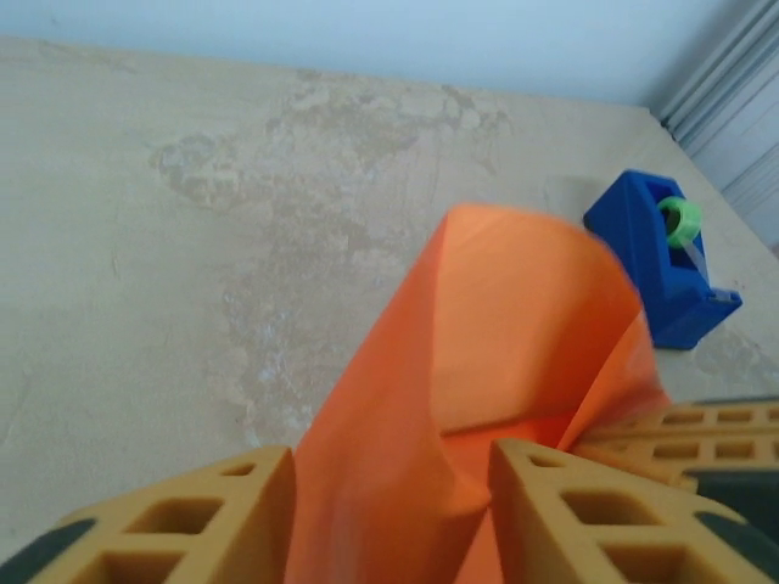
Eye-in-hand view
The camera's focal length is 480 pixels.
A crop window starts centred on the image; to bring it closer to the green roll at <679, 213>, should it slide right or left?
Right

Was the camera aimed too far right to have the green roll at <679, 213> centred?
No

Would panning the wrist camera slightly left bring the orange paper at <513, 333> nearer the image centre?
No

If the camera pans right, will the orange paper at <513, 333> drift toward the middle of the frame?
Yes

